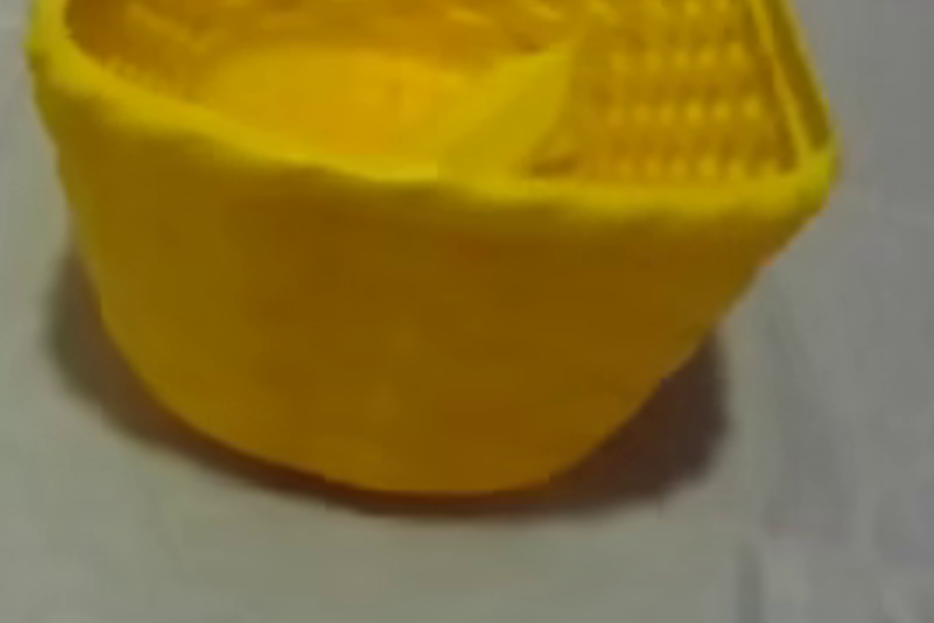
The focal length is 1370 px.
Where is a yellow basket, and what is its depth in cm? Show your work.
Location: (400, 299)
Endpoints: (57, 152), (834, 152)
Apparent span = 834 - 57 = 777 px
Real span ~ 16.6 cm
Distance = focal length * real span / apparent span = 1370 * 16.6 / 777 = 29.3 cm
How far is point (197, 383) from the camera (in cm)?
31.2
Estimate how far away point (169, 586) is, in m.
0.306
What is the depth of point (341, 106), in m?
0.430
